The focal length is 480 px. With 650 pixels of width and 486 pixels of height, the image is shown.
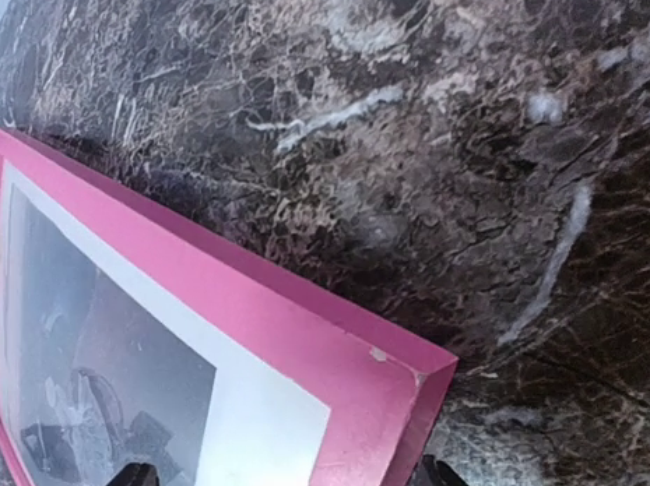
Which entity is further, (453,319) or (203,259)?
(203,259)

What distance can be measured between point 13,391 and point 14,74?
0.307m

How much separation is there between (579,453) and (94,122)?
26.9cm

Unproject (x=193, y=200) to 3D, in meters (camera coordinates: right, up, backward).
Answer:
(-0.051, 0.017, -0.181)

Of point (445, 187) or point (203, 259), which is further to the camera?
point (203, 259)

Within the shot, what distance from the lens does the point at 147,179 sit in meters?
0.204

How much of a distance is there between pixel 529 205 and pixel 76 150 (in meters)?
0.259

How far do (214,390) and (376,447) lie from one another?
0.238 feet

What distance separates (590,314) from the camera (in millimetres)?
93

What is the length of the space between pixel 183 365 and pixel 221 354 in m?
0.026

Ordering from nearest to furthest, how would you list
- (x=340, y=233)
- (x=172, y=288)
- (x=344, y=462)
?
(x=344, y=462)
(x=340, y=233)
(x=172, y=288)

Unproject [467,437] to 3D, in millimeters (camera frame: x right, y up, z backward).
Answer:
(37, -49, -112)

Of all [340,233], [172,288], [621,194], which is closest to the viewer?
[621,194]

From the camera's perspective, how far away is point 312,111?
0.142 meters

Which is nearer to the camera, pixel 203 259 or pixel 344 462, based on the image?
pixel 344 462

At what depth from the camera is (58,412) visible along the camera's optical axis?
27.8 cm

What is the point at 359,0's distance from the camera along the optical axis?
129 millimetres

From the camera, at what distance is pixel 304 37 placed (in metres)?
0.144

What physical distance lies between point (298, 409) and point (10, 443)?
0.446m

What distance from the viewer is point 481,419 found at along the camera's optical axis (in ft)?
0.359

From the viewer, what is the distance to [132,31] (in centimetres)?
21.7

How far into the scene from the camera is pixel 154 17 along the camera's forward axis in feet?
0.666

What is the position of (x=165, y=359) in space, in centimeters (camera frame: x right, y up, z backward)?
(-6.3, -4.7, -18.0)
